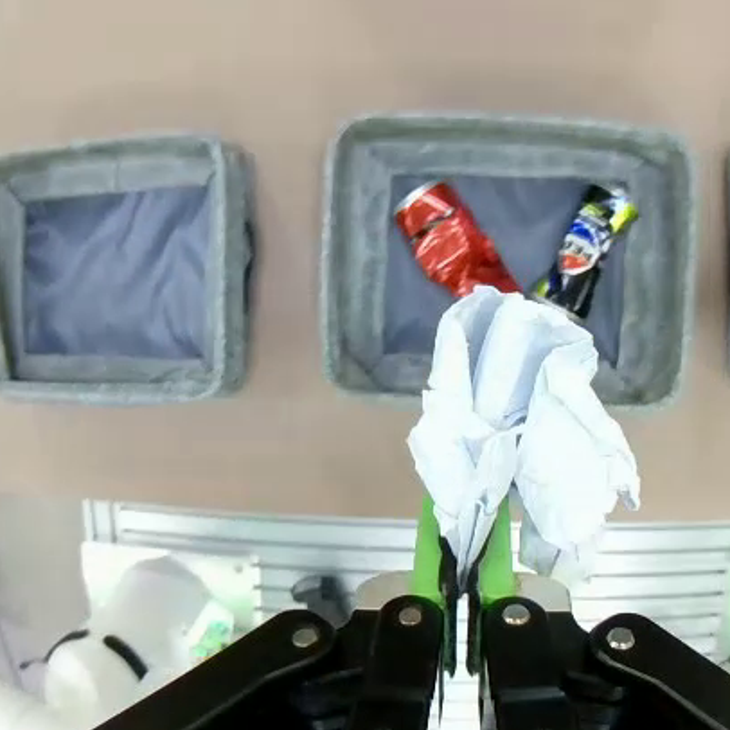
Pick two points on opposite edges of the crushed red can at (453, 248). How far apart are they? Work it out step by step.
True size ≈ 5.6 cm
Endpoints: (423, 271), (478, 231)
Size in pixels = √((478 - 423)² + (271 - 231)²) = 68 px
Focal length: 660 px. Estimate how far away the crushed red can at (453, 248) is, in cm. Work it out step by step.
Distance = focal length · true size / size in pixels = 660 · 5.6 / 68 = 54.4 cm
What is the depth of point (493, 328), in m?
0.140
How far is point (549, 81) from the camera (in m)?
0.538
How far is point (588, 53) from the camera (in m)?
0.532
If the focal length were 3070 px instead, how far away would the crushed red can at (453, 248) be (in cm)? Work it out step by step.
Distance = focal length · true size / size in pixels = 3070 · 5.6 / 68 = 252.8 cm
